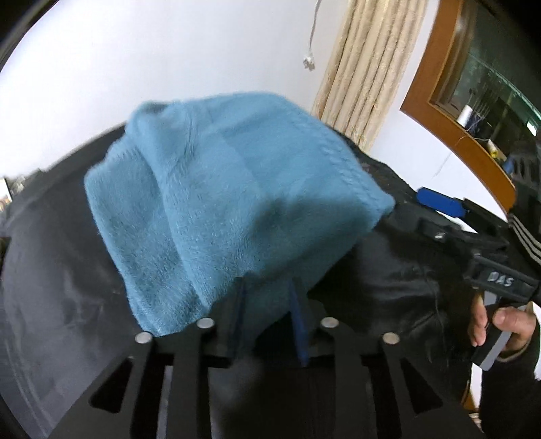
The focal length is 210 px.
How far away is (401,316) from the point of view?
0.158 metres

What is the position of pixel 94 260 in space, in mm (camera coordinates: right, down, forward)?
(-159, 28, 142)

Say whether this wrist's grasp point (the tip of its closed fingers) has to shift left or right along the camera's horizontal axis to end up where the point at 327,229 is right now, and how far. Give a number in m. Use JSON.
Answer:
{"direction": "right", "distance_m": 0.043}

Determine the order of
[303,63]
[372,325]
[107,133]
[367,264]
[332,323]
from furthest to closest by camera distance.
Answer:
[303,63] → [107,133] → [367,264] → [372,325] → [332,323]

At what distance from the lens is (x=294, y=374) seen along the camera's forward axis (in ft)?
0.399

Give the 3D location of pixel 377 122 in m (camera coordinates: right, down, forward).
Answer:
(0.498, -0.485, 0.744)

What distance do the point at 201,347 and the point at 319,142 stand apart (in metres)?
0.173

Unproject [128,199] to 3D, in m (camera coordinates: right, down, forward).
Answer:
(-0.094, -0.021, 0.119)

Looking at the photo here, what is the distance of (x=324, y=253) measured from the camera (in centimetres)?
14.3

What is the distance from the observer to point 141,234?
0.396ft

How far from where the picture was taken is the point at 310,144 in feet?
0.547

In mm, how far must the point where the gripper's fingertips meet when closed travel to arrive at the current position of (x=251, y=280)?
15

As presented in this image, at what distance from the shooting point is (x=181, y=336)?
0.215ft

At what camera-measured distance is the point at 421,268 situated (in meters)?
0.196

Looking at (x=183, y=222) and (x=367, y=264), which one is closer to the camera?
(x=183, y=222)

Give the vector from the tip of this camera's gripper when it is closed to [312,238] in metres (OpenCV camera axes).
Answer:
(0.032, -0.029, 0.009)

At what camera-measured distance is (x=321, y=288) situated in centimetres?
16.7

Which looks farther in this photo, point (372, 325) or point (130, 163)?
point (372, 325)

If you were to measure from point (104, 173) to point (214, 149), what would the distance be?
87 mm

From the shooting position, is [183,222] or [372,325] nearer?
[183,222]

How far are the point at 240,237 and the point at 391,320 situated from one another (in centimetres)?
15.7

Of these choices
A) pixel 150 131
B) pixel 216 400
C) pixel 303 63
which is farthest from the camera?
pixel 303 63

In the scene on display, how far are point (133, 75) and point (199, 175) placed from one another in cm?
79.9

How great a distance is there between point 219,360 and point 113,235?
0.102m

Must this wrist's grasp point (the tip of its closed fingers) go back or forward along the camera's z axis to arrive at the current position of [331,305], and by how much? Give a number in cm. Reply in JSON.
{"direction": "forward", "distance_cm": 2.8}

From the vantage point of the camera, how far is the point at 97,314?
0.383 feet
